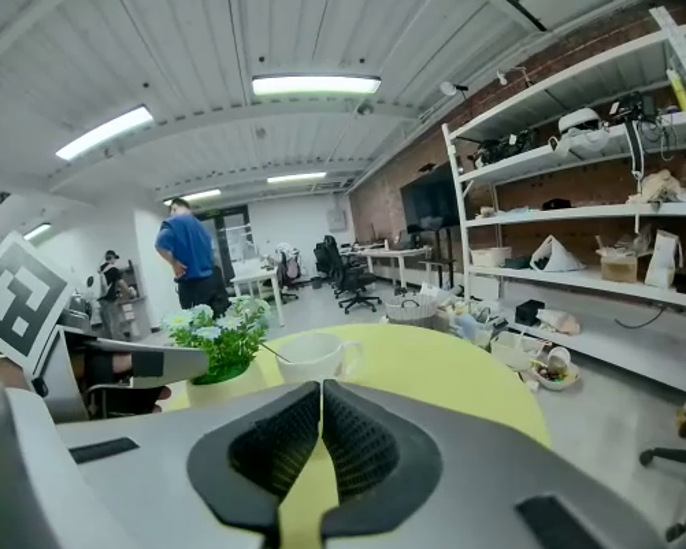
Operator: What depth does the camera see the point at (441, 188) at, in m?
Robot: 2.512 m.
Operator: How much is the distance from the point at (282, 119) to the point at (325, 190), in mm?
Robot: 3123 mm.
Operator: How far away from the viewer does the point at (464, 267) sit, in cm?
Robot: 203.0 cm.
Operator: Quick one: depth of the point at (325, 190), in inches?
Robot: 231.3 in.
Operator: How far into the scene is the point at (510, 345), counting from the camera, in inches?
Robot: 56.7 in.
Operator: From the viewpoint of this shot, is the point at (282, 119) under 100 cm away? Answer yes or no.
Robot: No.
